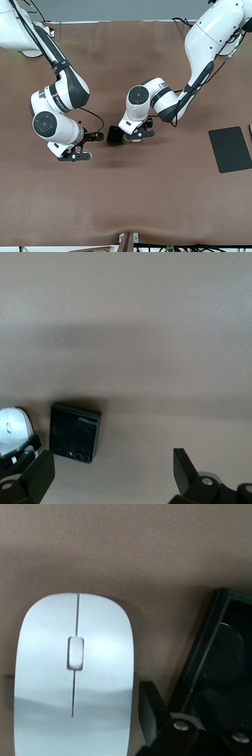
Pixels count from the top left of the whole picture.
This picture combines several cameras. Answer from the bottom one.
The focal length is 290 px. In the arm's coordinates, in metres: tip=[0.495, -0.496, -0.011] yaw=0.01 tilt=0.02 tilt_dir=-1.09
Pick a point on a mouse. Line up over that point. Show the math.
Mouse: at (74, 676)
Spot straight below the gripper: (66, 703)
Offset right in the picture ≈ 0.006 m
Offset up in the picture ≈ 0.028 m
Picture right, in the arm's axes = (cos(yaw), sin(yaw)) = (cos(0.01), sin(0.01)) = (1.000, 0.010)
Picture up, in the arm's axes = (-sin(yaw), cos(yaw)) = (-0.010, 1.000)
Move = offset right · picture right + offset up · picture up = 0.006 · (1.000, 0.010) + 0.028 · (-0.010, 1.000) = (0.006, 0.028) m
Target = tip + move = (0.495, -0.496) + (0.006, 0.028) = (0.501, -0.468) m
Length of the move = √(0.006² + 0.028²) = 0.029 m
Lined up before the move (within 0.02 m)? 0.029 ≥ 0.02, so no
